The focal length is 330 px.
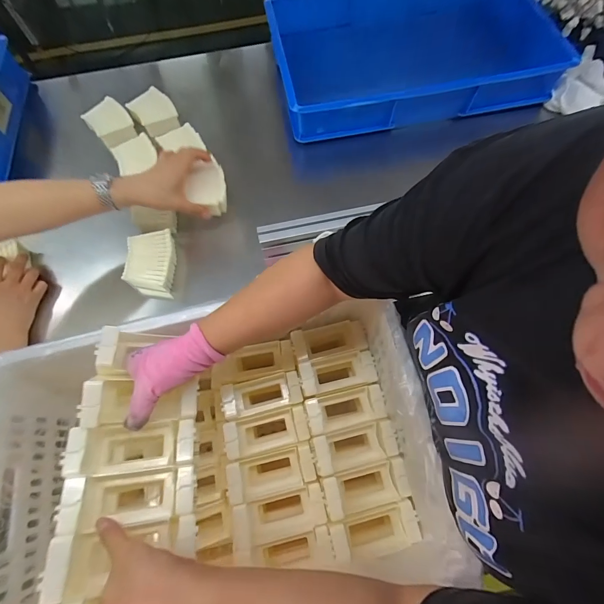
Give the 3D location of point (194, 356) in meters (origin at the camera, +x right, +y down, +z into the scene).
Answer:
(-0.119, 0.060, 0.370)

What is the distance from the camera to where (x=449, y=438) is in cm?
29.3

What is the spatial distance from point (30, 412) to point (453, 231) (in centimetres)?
58.3

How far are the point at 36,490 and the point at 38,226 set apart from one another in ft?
1.268

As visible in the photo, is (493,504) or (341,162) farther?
(341,162)

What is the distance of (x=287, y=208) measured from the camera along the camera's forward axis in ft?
2.883

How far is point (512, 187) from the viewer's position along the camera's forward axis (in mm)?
209

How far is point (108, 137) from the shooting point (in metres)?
0.732

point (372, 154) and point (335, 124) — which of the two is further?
point (372, 154)

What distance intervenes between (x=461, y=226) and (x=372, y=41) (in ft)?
3.151

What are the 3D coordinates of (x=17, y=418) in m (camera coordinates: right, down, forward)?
(-0.387, 0.159, 0.455)

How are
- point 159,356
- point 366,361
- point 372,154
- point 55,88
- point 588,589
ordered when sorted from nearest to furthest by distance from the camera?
point 588,589
point 159,356
point 366,361
point 372,154
point 55,88

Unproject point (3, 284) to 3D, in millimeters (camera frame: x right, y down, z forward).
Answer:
(-514, -31, 576)

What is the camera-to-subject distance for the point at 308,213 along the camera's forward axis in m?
0.896

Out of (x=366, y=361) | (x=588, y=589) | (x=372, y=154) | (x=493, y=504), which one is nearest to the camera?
(x=588, y=589)

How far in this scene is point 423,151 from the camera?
0.809 m

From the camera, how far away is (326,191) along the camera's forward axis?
0.866 metres

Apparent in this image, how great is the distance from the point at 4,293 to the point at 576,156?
0.772m

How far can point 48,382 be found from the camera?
19.69 inches

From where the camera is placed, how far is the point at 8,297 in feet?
1.891

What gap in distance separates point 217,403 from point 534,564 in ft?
1.597

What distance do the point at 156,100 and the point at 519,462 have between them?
937 millimetres

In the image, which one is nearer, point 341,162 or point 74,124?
point 341,162
